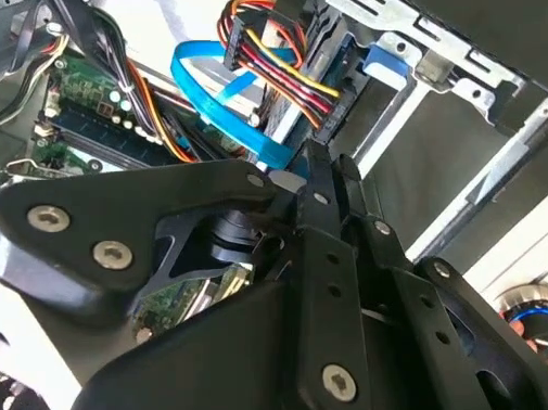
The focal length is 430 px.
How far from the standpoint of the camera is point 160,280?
10.0cm

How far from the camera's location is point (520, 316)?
416 millimetres

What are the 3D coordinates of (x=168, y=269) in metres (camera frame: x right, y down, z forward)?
(-0.024, 0.015, 0.101)

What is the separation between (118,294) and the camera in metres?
0.070

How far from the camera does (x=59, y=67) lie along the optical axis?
12.33 inches

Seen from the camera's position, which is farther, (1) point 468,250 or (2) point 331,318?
(1) point 468,250

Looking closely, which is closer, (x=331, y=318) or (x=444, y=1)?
(x=331, y=318)

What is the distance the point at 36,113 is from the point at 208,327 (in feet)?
1.117

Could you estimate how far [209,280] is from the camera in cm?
33.8

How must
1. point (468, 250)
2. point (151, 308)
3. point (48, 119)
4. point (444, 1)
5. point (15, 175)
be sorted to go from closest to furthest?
point (444, 1), point (468, 250), point (48, 119), point (15, 175), point (151, 308)

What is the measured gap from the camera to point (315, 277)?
0.086 m

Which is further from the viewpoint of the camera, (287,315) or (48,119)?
(48,119)

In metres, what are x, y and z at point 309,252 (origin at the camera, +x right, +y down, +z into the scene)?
(0.008, 0.010, 0.093)

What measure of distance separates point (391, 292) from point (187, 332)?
0.167ft

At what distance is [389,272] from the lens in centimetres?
10.4

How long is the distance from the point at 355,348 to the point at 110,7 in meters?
0.312

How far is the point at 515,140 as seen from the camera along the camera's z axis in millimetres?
161

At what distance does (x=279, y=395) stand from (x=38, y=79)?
326 millimetres

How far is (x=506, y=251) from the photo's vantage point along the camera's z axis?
1.324ft

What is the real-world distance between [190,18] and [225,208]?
0.800 ft

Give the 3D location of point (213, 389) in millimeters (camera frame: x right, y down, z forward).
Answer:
(-9, 28, 65)

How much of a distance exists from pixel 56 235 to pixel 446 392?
0.071 metres

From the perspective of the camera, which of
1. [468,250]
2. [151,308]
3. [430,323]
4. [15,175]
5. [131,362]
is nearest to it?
[131,362]
